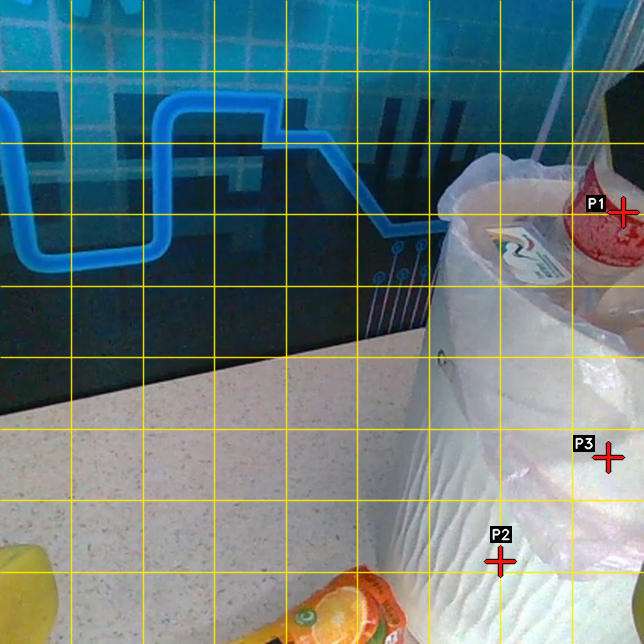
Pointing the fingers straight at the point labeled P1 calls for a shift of 14.8 cm to the right and 0.2 cm up.
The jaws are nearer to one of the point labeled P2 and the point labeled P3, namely the point labeled P3.
